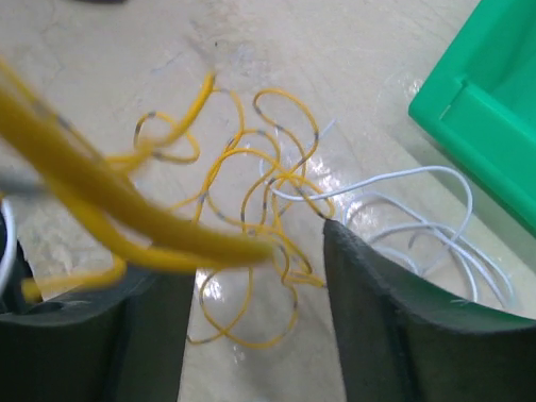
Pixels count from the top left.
Seen from the wrist camera, the glossy green plastic bin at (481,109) is offset from the fingertips by 90 mm to the right.
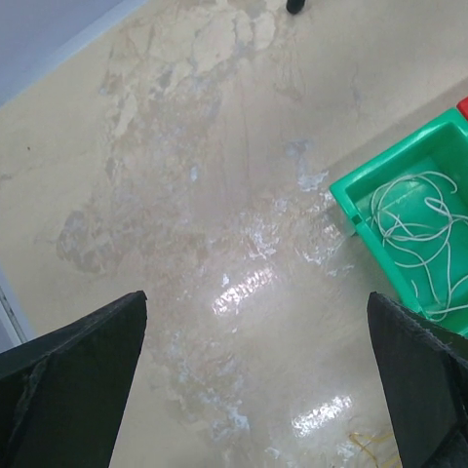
Seen from the wrist camera, the glossy green plastic bin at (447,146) is offset from the fingertips by 156 mm to the right.
